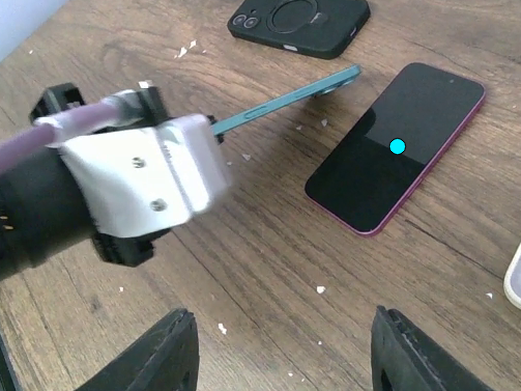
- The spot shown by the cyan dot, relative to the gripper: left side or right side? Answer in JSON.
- {"result": "right"}
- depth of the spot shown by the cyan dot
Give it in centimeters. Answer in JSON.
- {"result_cm": 30.3}
